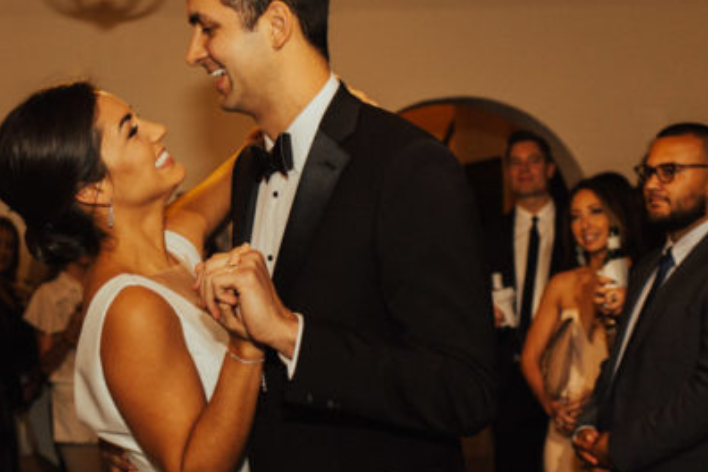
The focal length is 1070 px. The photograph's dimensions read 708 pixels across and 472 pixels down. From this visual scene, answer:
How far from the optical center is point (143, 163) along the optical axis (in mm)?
2009

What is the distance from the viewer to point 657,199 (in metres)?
3.21

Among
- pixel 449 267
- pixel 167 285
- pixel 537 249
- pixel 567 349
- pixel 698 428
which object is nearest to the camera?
pixel 449 267

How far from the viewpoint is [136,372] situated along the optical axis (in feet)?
5.71

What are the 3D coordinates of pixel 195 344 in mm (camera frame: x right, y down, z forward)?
(-285, 195, 1907)

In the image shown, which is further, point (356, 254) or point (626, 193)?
point (626, 193)

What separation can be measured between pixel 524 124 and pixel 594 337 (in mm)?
3104

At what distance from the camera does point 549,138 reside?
689 centimetres

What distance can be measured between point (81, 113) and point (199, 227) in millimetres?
519

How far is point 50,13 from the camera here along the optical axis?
6364 millimetres

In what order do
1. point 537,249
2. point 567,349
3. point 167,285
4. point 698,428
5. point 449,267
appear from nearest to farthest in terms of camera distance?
point 449,267, point 167,285, point 698,428, point 567,349, point 537,249

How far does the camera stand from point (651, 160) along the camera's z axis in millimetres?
3317

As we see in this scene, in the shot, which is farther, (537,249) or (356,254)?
(537,249)

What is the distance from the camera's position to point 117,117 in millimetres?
2005

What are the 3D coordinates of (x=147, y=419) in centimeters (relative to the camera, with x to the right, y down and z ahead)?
(-34, 30, 173)

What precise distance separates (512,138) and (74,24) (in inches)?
108

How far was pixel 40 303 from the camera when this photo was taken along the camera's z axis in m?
5.51

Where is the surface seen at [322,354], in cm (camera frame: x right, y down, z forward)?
(-4, 16, 147)

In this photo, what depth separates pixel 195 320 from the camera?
6.34 feet

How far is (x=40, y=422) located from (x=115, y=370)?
5219 mm

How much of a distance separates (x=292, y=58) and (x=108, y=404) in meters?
0.69

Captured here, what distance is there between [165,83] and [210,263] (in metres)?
5.16
